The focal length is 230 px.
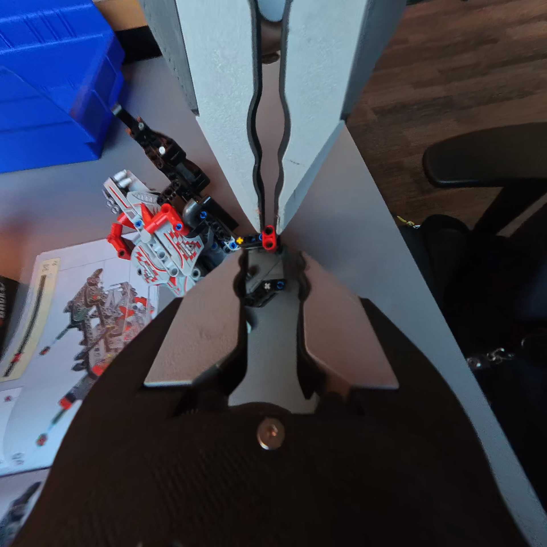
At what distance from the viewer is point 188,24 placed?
3.07 inches

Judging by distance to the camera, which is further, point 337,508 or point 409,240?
point 409,240

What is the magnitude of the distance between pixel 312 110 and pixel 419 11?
271.9 cm

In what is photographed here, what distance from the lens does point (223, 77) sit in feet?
0.28

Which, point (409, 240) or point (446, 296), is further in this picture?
point (409, 240)

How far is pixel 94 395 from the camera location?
0.198 feet

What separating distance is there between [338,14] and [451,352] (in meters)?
0.20

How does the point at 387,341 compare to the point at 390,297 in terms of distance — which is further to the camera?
the point at 390,297

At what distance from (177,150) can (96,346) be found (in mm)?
169

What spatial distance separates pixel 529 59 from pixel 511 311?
2221 mm

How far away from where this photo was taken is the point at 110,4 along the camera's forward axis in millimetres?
330

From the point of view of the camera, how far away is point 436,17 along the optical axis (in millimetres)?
1661

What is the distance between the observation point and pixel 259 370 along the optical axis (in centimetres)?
17.7

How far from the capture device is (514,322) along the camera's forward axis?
0.19 meters

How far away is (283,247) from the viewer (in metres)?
0.16

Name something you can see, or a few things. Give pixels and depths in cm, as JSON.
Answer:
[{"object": "wooden floor", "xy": [459, 59], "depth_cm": 143.9}, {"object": "grey table", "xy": [355, 207], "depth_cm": 23.0}, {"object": "black chair", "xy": [488, 157], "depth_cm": 28.8}]

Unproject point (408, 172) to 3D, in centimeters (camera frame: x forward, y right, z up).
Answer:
(112.2, 66.1, 49.4)

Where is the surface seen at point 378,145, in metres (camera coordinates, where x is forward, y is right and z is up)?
(1.211, 0.554, 0.676)
